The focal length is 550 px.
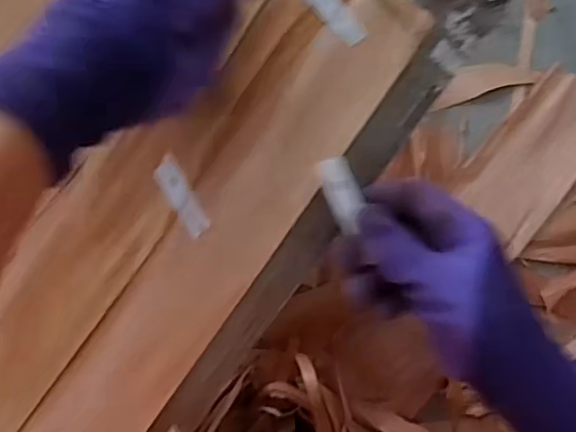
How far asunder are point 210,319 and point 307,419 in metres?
0.819

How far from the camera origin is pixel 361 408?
1151 mm

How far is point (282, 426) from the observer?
110.0 centimetres

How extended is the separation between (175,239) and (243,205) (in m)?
0.046

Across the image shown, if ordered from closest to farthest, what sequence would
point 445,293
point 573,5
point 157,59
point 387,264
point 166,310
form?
point 157,59 < point 445,293 < point 387,264 < point 166,310 < point 573,5

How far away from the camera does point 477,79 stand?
1.237m

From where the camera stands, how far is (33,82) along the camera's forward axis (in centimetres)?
20.9

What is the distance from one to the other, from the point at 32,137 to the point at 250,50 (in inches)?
6.73

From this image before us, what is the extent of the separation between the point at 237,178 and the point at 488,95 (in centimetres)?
104.6

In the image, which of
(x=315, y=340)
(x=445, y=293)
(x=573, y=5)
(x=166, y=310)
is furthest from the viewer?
(x=573, y=5)

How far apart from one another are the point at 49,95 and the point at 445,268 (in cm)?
19.6

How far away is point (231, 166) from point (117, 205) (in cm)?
7.2

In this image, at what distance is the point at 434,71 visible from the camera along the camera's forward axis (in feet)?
1.175

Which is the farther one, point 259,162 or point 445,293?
point 259,162

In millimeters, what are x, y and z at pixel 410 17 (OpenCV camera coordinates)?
(78, -127, 350)

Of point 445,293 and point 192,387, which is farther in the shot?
point 192,387

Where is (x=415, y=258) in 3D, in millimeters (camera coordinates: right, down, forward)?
(66, 22, 286)

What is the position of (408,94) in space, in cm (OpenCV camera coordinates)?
(7.8, -7.9, 35.5)

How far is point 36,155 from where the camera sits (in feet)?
0.683

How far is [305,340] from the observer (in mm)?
1146

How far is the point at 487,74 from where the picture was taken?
4.093ft

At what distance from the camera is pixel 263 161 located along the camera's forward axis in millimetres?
344

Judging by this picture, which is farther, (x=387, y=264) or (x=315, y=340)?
(x=315, y=340)
